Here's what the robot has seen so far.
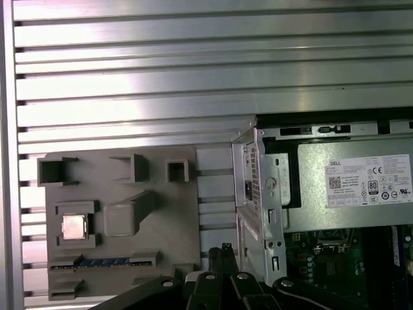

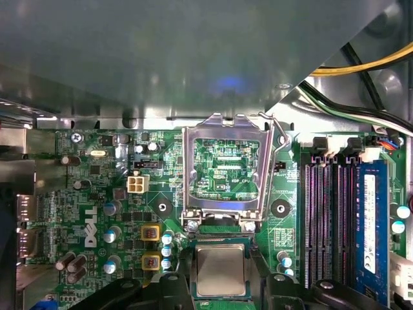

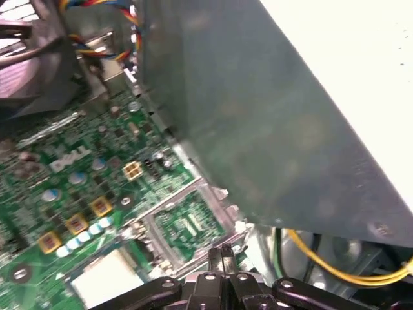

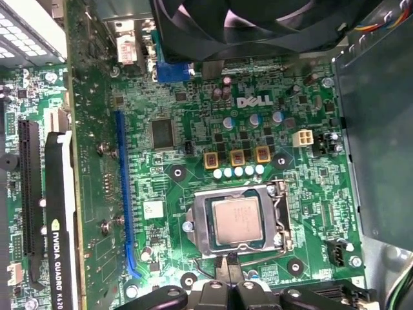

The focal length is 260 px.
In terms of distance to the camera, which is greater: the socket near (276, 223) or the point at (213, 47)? the socket near (276, 223)
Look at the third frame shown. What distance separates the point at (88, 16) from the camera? 13.6 centimetres
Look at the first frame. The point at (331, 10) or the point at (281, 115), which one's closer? the point at (281, 115)
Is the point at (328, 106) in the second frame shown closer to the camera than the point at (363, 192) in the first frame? yes
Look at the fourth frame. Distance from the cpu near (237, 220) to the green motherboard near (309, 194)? 5.7 centimetres
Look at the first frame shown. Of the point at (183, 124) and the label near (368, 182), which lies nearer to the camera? the label near (368, 182)
